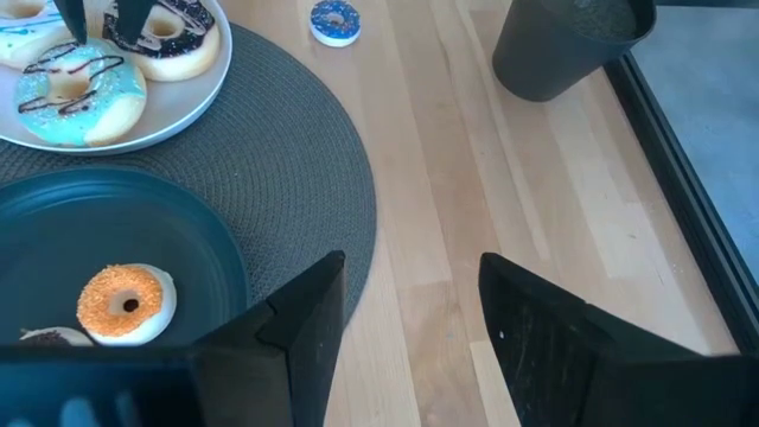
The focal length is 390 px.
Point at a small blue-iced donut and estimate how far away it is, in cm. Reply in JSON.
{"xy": [336, 18], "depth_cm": 36.0}
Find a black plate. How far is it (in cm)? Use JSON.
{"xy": [90, 218], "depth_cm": 25.0}
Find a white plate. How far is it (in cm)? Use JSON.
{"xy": [180, 100], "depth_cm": 29.8}
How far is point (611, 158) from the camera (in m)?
0.38
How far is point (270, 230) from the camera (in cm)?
28.4
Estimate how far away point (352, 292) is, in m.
0.28
